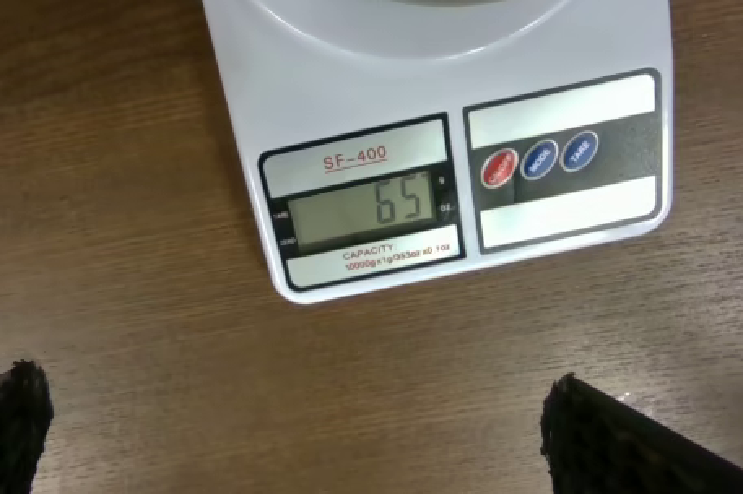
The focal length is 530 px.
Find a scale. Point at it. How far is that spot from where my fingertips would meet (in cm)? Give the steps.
Where the fingertips would meet: at (302, 402), depth ~ 9.5 cm
Scale: at (452, 117), depth ~ 18.4 cm
Ahead = object depth - fingertip depth = 18.4 - 9.5 = 8.9 cm
Right of the fingertips ~ 5.2 cm
Down from the fingertips ~ -6.8 cm
Total distance = sqrt(ahead**2 + right**2 + down**2) = sqrt(8.9**2 + 5.2**2 + (-6.8)**2) = 12.3 cm
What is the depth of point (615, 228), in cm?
19.6
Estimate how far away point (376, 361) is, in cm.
22.5
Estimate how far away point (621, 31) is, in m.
0.176
